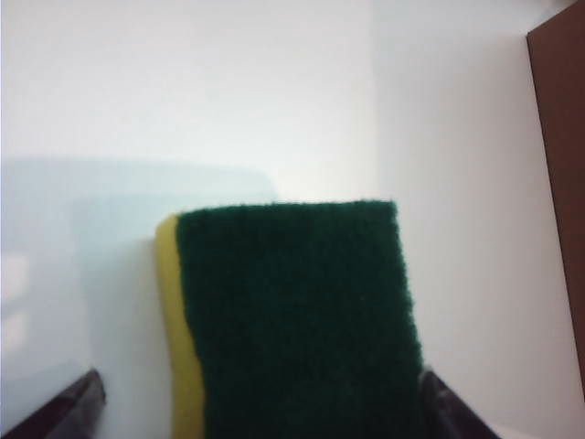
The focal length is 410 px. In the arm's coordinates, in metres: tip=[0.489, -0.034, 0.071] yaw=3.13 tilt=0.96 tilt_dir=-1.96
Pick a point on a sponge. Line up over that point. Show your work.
Sponge: pixel (291, 329)
Where the gripper would land: (259, 386)
Error right in the picture ≈ 0.008 m
Error up in the picture ≈ 0.013 m
Picture right, in the arm's axes = (cos(yaw), sin(yaw)) = (cos(3.13), sin(3.13)) = (-1.000, 0.012)
Picture up, in the arm's axes = (-sin(yaw), cos(yaw)) = (-0.012, -1.000)
Move = error right × picture right + error up × picture up = 0.008 × (-1.000, 0.012) + 0.013 × (-0.012, -1.000) = (-0.008, -0.013) m
New position = tip + move = (0.489, -0.034) + (-0.008, -0.013) = (0.481, -0.047) m
Length of the move = √((-0.008)² + (-0.013)²) = 0.015 m
Lined up already (within 0.02 m)? 0.015 < 0.02, so yes
